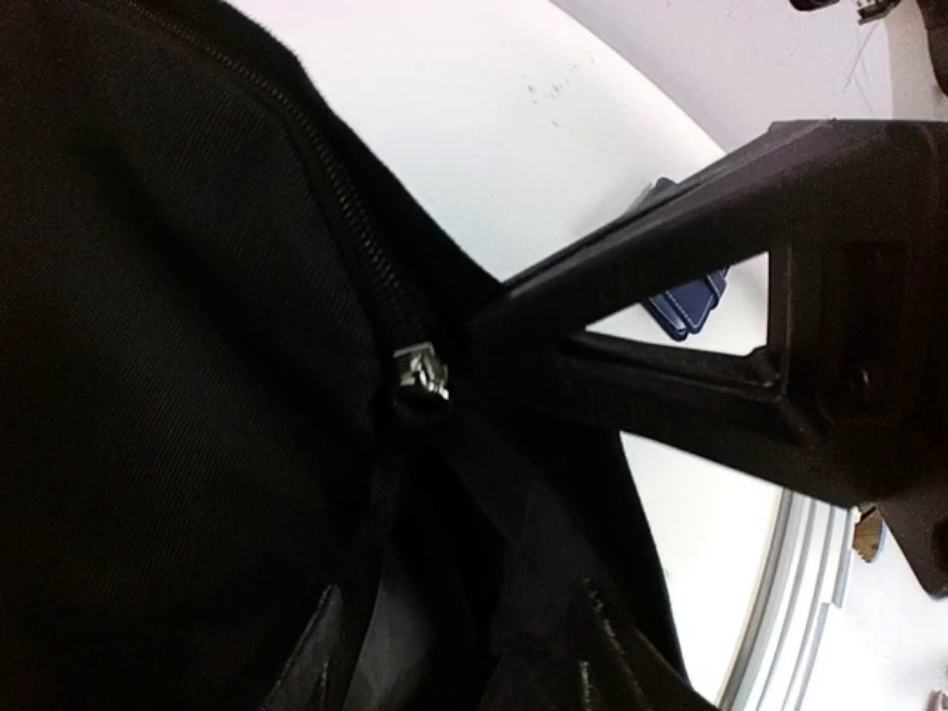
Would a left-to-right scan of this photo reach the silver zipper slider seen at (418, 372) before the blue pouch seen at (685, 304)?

Yes.

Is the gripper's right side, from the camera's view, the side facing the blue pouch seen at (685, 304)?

Yes.

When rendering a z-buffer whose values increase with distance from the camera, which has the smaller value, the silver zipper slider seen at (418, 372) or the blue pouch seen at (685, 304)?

The silver zipper slider.

